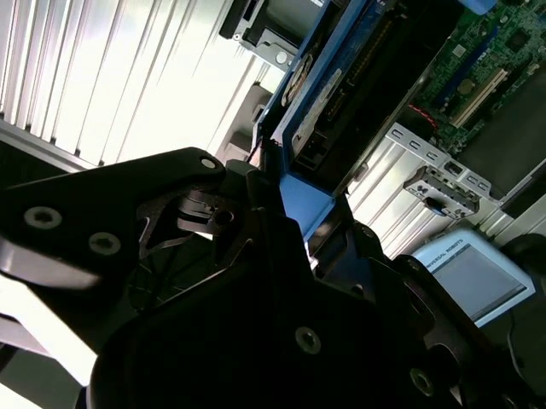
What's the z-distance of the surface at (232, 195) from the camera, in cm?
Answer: 11.0cm
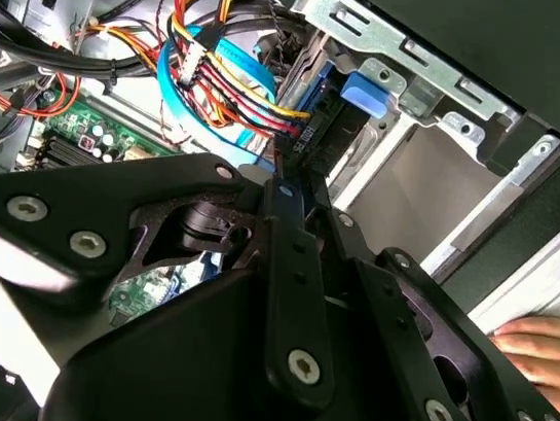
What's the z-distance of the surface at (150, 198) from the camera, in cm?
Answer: 8.7cm
